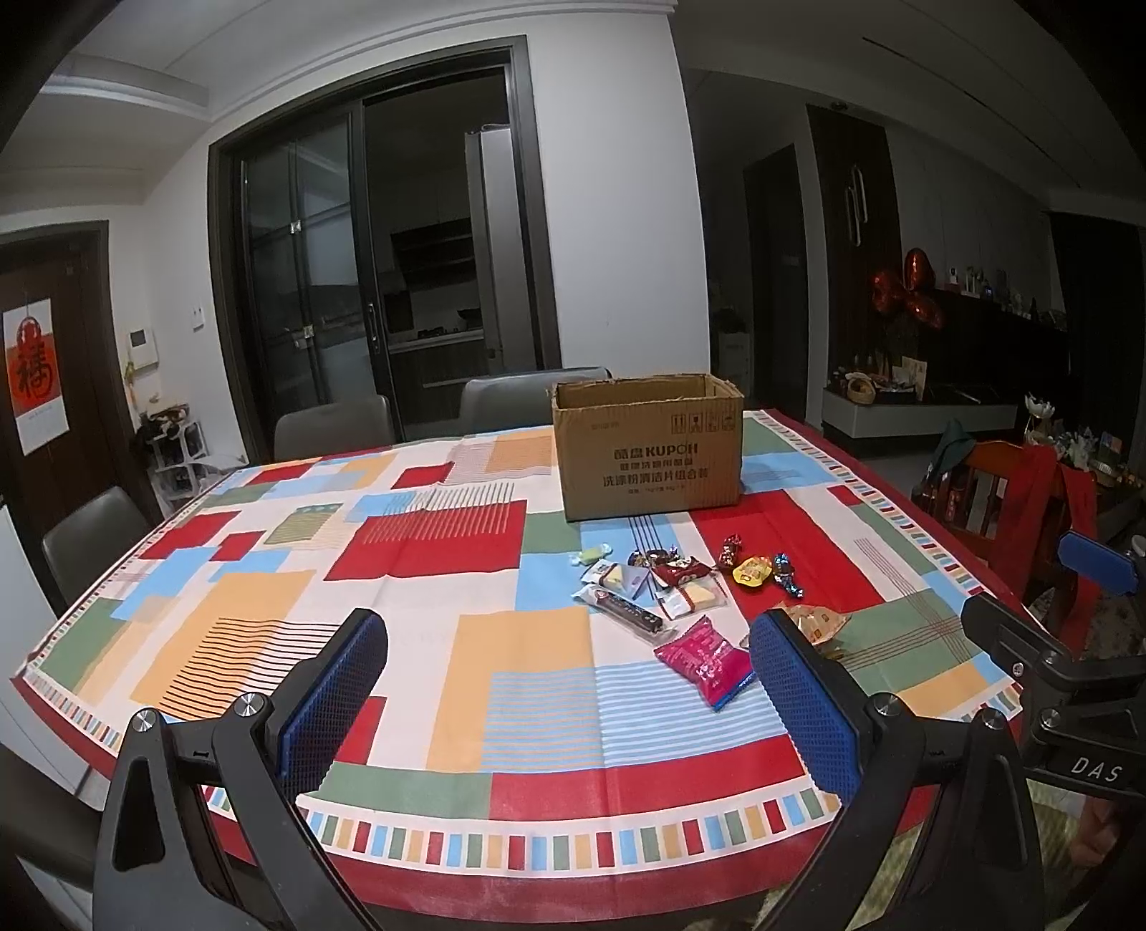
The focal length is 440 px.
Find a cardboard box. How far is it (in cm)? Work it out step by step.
Position in the image: (654, 444)
Edge pixels: (557, 452), (741, 438)
Size in the image = sqrt((741 - 557)^2 + (452 - 438)^2) = 185 px
Physical size: about 23.1 cm
Depth = focal length * physical size / size in the image = 440 * 23.1 / 185 = 54.9 cm
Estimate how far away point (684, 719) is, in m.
0.286
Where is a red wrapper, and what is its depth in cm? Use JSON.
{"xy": [698, 654], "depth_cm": 31.8}
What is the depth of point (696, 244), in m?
1.462
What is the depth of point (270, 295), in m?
1.559
